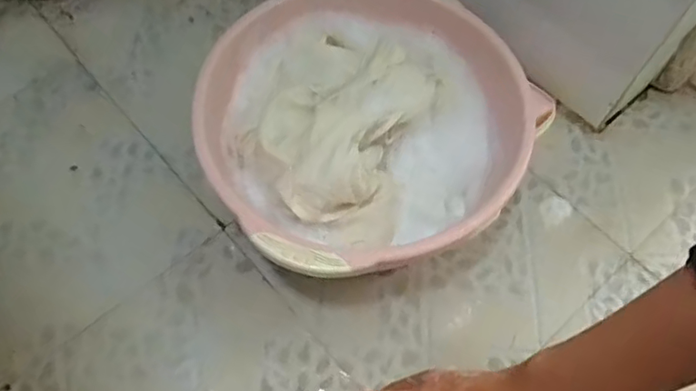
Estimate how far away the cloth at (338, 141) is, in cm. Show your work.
Endpoints: (398, 44), (333, 243)
True size ≈ 20.5 cm
Size in the image = √((398 − 333)² + (243 − 44)²) = 209 px
Focal length ≈ 570 px
Distance = focal length × true size ÷ size in the image = 570 × 20.5 ÷ 209 = 55.9 cm
